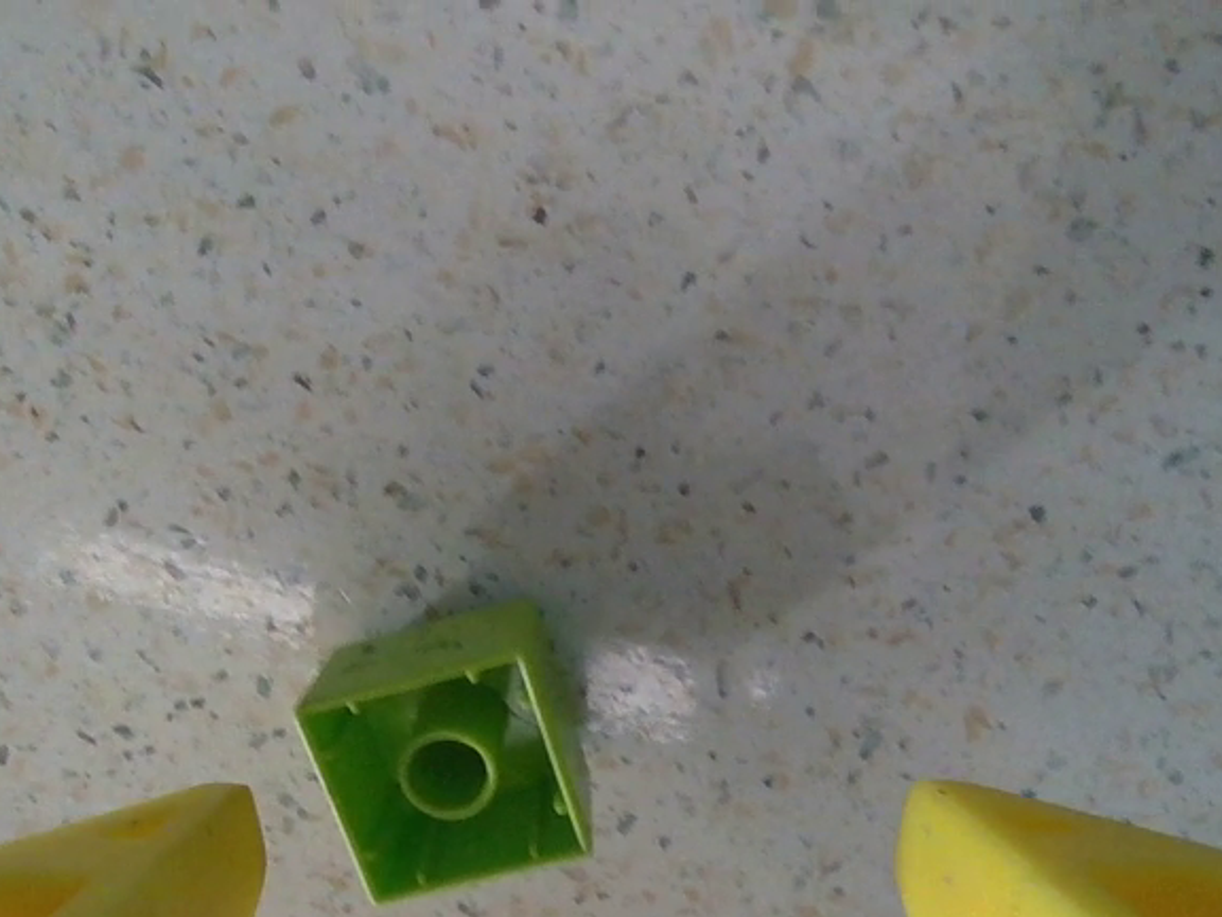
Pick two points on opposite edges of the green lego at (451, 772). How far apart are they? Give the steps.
Real span ≈ 3.6 cm
Endpoints: (414, 626), (478, 879)
Apparent span = √((478 − 414)² + (879 − 626)²) = 261 px
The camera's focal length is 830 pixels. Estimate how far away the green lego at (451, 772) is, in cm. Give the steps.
Distance from the camera = focal length × real span / apparent span = 830 × 3.6 / 261 = 11.4 cm
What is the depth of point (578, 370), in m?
0.118
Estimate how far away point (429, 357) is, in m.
0.118
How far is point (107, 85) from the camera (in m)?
0.109
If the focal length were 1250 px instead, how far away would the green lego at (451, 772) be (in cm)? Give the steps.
Distance from the camera = focal length × real span / apparent span = 1250 × 3.6 / 261 = 17.2 cm
